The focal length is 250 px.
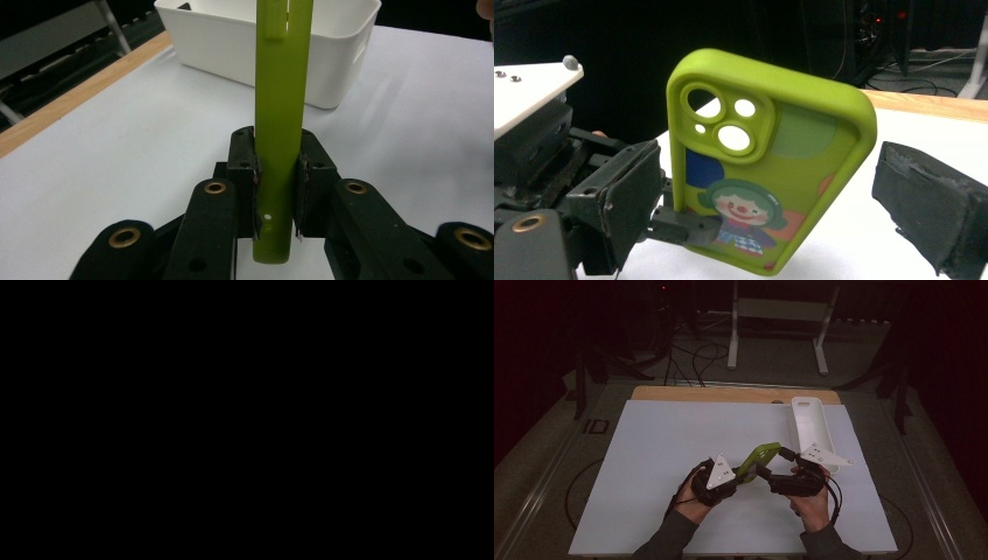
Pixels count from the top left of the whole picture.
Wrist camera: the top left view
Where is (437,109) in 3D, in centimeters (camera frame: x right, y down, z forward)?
(21.5, -3.5, 28.1)

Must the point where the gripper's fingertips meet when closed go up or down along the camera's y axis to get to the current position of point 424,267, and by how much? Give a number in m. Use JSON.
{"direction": "down", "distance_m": 0.017}

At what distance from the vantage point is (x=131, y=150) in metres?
0.292

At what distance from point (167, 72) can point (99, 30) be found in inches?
58.54

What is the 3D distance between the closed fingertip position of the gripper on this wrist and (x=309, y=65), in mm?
175

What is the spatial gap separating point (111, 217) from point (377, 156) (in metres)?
0.263

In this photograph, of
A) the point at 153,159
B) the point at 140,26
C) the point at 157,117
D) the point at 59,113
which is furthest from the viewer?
the point at 140,26

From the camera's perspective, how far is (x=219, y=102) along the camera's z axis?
329 mm

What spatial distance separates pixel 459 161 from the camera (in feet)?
0.773

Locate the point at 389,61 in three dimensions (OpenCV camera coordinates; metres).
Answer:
(0.199, -0.109, 0.348)

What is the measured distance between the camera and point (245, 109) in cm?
31.5

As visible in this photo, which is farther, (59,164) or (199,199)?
(59,164)

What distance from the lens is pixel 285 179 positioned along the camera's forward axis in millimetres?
90

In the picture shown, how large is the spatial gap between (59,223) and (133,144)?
10.6 cm

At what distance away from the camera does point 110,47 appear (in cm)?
186.6

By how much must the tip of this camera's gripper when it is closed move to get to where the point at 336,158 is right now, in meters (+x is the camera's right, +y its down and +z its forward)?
(0.080, 0.012, 0.140)

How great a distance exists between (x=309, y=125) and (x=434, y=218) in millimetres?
141

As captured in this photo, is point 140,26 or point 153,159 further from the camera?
point 140,26

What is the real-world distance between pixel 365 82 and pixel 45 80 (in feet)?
6.584

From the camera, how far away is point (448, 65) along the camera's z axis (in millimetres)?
329

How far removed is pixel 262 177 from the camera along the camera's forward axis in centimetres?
9.0

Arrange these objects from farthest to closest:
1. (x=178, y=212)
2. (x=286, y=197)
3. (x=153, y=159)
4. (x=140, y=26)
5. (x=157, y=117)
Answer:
(x=140, y=26), (x=157, y=117), (x=153, y=159), (x=178, y=212), (x=286, y=197)

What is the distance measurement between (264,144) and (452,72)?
357 mm

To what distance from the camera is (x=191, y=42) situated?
34.1 cm

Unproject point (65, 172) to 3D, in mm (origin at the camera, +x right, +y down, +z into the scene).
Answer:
(-202, 37, 281)

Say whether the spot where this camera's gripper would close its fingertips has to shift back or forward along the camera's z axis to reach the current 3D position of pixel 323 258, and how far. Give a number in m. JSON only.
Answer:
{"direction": "forward", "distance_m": 0.081}

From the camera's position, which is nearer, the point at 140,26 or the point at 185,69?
the point at 185,69
